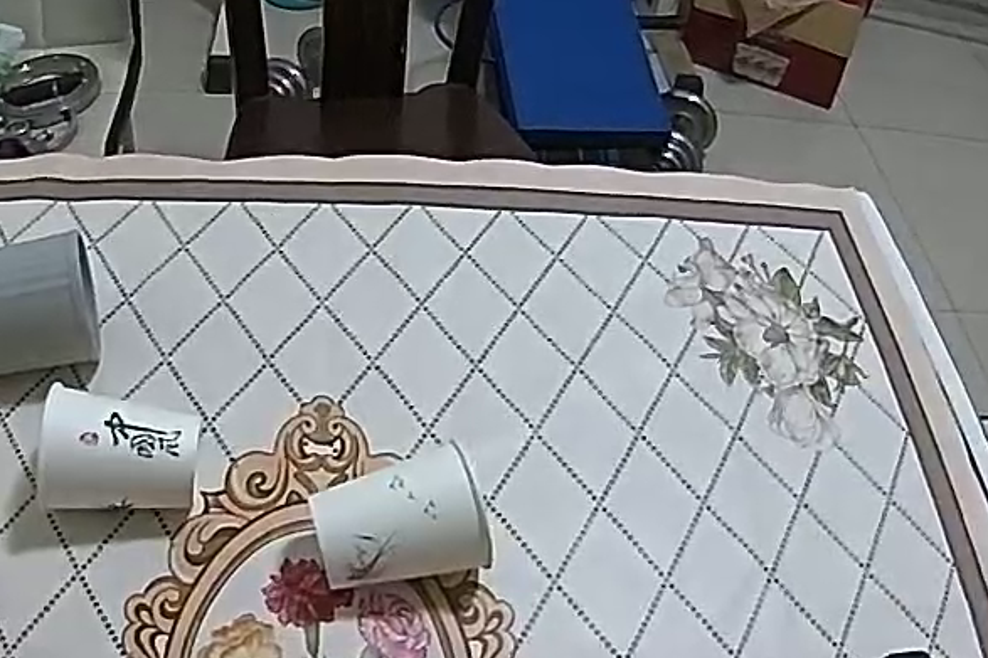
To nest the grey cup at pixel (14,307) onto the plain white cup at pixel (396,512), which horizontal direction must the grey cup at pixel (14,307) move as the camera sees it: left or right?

Right

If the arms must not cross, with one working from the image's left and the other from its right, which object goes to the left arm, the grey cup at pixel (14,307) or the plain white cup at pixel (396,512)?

The grey cup

